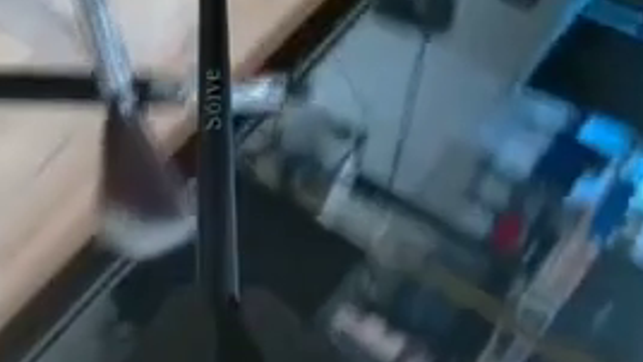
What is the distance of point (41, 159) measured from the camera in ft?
1.021

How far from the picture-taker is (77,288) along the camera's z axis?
1.209ft

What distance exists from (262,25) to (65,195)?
0.480 feet

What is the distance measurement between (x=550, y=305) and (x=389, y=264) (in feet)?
1.957

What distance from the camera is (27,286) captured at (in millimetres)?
352

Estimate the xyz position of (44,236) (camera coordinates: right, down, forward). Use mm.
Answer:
(-128, 26, 343)

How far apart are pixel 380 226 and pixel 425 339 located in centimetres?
45.4

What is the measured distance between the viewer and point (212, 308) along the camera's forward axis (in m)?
0.096

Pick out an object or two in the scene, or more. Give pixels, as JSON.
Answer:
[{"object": "thin black brush", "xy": [214, 116]}, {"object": "long handle", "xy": [214, 22]}]

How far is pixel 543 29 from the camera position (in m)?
3.951

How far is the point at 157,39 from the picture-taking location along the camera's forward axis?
340mm

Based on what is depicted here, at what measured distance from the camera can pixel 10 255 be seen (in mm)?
328

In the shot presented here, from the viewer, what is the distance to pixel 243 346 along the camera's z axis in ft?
0.284

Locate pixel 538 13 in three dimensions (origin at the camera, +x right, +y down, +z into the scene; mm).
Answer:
(984, -788, 3973)
